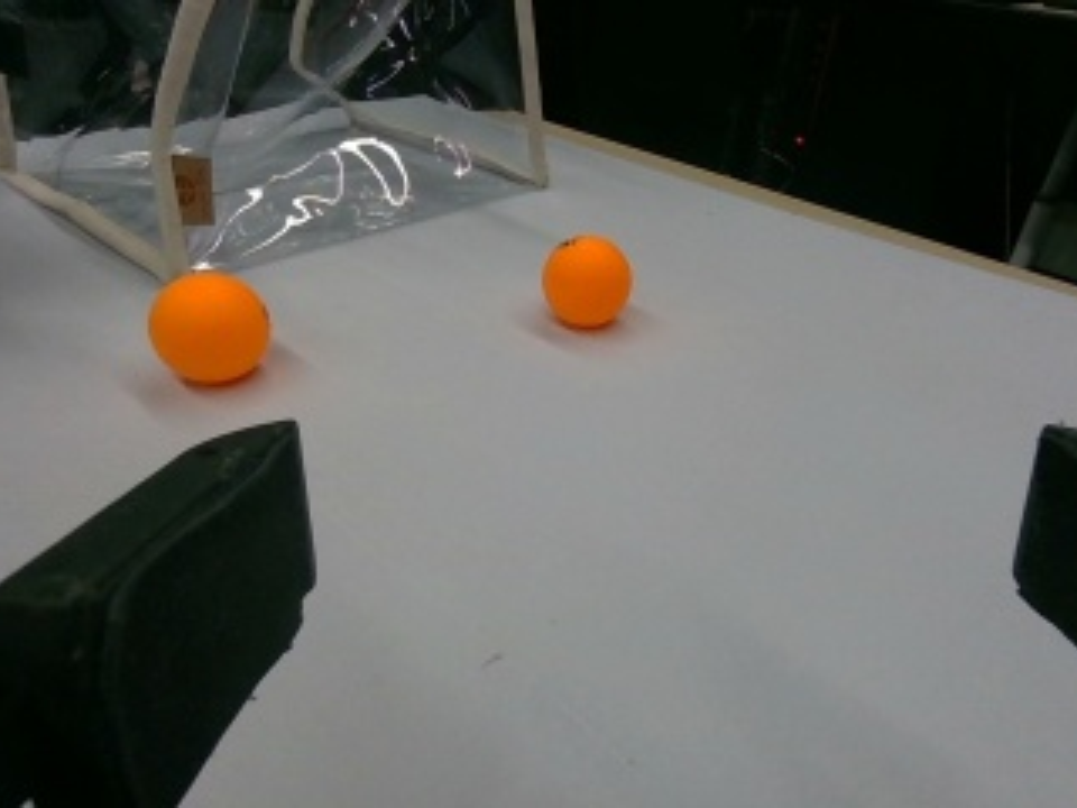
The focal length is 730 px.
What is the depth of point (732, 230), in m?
0.456
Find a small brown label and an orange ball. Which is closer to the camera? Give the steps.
Small brown label: pixel (190, 166), depth ≈ 33.4 cm
Orange ball: pixel (206, 324), depth ≈ 25.2 cm
Compare the depths: 25.2 < 33.4
Closer to the camera: orange ball
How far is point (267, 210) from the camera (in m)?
0.406
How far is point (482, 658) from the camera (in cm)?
18.5
